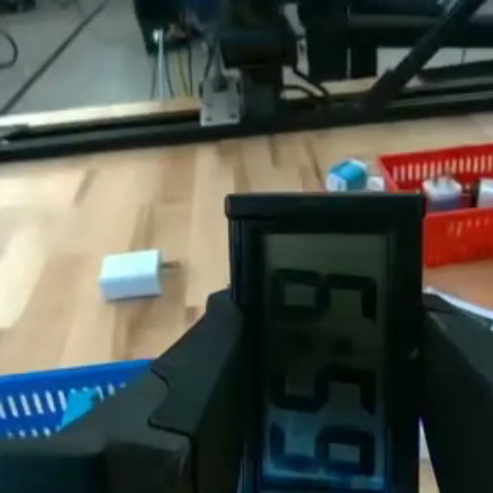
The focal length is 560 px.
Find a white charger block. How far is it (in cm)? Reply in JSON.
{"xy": [127, 277], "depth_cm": 44.8}
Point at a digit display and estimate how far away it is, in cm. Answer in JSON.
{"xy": [322, 416], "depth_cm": 9.4}
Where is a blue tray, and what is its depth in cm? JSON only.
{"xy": [7, 405], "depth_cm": 31.0}
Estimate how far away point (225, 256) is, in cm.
49.8
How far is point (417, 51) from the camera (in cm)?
70.7
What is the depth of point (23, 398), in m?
0.310
